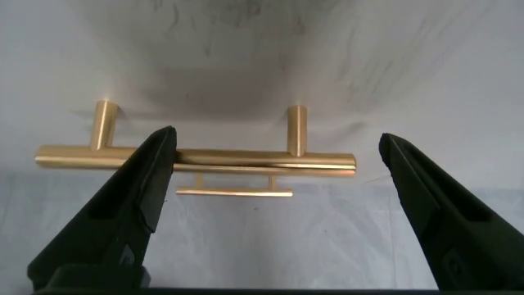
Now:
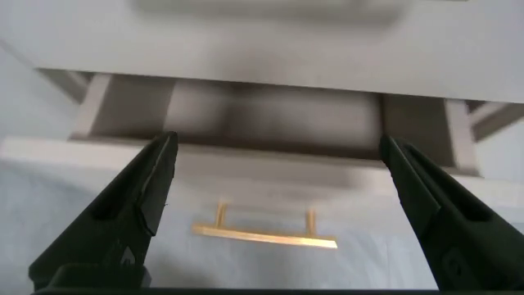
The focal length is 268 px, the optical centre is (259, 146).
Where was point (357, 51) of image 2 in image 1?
out of view
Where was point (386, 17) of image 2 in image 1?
out of view
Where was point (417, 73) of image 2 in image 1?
out of view
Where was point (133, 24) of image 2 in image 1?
out of view
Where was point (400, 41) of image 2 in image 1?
out of view
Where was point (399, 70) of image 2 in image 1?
out of view
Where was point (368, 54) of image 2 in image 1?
out of view
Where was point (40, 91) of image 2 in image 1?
out of view
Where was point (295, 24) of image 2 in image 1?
out of view
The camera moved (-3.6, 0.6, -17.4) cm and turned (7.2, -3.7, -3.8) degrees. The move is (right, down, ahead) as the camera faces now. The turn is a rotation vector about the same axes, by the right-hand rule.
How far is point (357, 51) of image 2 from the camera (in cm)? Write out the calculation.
Match in image 1: out of view, so can't triangulate
Estimated depth ≈ 19.0 cm
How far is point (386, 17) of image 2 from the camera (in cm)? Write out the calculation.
Match in image 1: out of view, so can't triangulate
Estimated depth ≈ 16.2 cm
